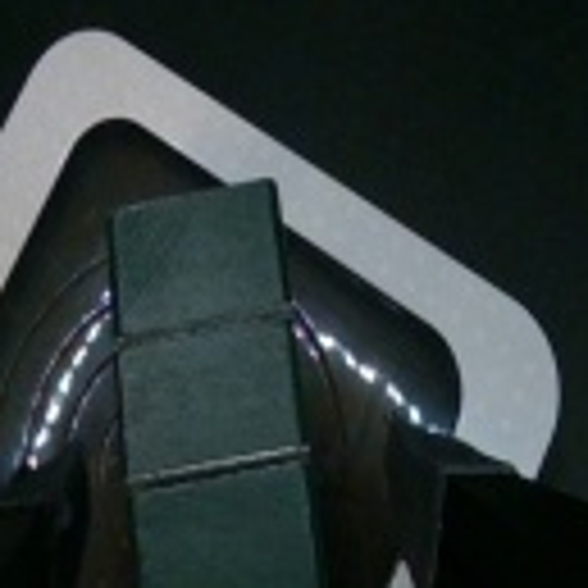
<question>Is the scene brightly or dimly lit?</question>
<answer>Dimly lit</answer>
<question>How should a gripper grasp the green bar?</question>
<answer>Close gently on its two long sides, keeping clear of the pale rim around it.</answer>
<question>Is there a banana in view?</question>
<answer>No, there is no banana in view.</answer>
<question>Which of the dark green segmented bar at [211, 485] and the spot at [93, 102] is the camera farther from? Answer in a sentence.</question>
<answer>The farther one is the spot at [93, 102].</answer>
